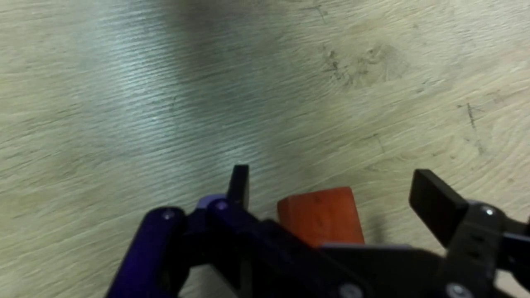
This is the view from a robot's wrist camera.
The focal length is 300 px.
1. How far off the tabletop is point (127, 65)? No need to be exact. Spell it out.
Zero inches.
